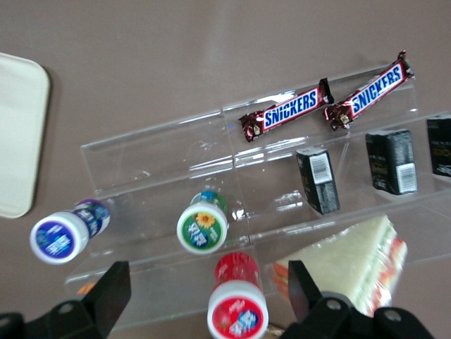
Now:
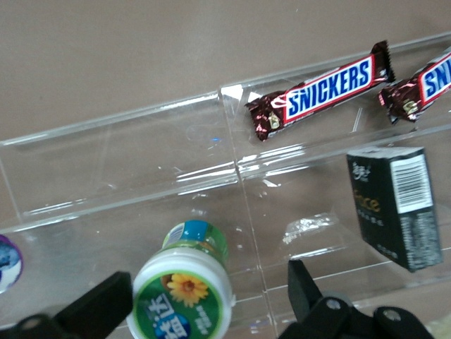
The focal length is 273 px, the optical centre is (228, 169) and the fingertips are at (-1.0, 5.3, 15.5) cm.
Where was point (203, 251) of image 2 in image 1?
[212, 203]
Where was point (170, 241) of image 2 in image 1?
[194, 201]
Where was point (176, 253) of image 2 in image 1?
[198, 204]
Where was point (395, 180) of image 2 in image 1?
[312, 166]
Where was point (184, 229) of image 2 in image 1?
[201, 195]
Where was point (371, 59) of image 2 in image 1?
[316, 90]
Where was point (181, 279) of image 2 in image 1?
[202, 215]
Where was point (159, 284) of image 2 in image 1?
[192, 218]
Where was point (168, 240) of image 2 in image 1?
[192, 201]
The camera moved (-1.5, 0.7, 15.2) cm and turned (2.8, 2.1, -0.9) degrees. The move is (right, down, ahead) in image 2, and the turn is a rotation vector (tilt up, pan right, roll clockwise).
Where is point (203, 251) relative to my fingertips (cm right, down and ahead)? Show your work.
Match in image 1: (212, 203)
Lens distortion: small
With the camera's turn undone = (212, 203) rotated by (-2.8, -2.1, 0.9) degrees = (201, 216)
Parallax in y = 216 − 251 = -35 px
Pixels from centre = 216 − 169 = 47 px
Depth = (focal length × move down − pixels from centre × move ahead) / parallax = (273 × 0.7 − 47 × 15.2) / (-35) = (191.1 − 714.4) / (-35) = -523.3 / (-35) = 15.0 cm
Right of the camera = (x − centre x) × depth / focal length = (203 − 228) × 15.0 / 273 = -1.4 cm
Down from the camera = (y − centre y) × depth / focal length = (251 − 169) × 15.0 / 273 = 4.5 cm
Offset = (right, down, depth) − fingertips = (-1.4, 4.5, 15.0) − (-1.0, 5.3, 15.5) = (-0.4, -0.8, -0.5) cm
Would the fingertips close on that exact spot? yes
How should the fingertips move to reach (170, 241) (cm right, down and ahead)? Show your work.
Match in image 1: (194, 201)
Lens distortion: small
With the camera's turn undone = (194, 201) rotated by (-2.8, -2.1, 0.9) degrees = (183, 214)
Parallax in y = 214 − 241 = -27 px
Pixels from centre = 214 − 169 = 45 px
Depth = (focal length × move down − pixels from centre × move ahead) / parallax = (273 × 0.7 − 45 × 15.2) / (-27) = (191.1 − 684) / (-27) = -492.9 / (-27) = 18.3 cm
Right of the camera = (x − centre x) × depth / focal length = (170 − 228) × 18.3 / 273 = -3.9 cm
Down from the camera = (y − centre y) × depth / focal length = (241 − 169) × 18.3 / 273 = 4.8 cm
Offset = (right, down, depth) − fingertips = (-3.9, 4.8, 18.3) − (-1.0, 5.3, 15.5) = (-2.9, -0.5, 2.8) cm
Would the fingertips close on that exact spot? no
